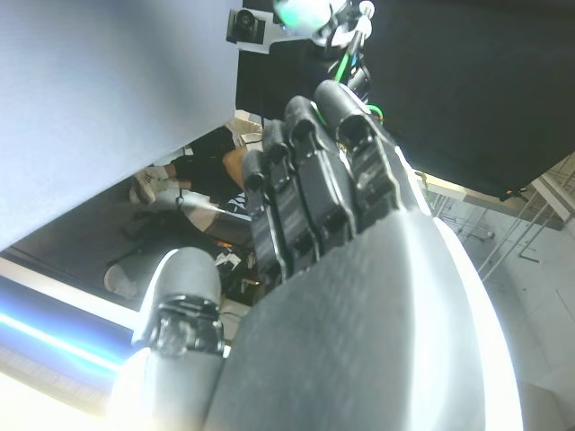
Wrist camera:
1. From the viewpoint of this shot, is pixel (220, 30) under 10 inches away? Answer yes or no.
no
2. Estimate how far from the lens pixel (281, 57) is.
29.9 inches
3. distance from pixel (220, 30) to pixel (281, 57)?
11.8 inches
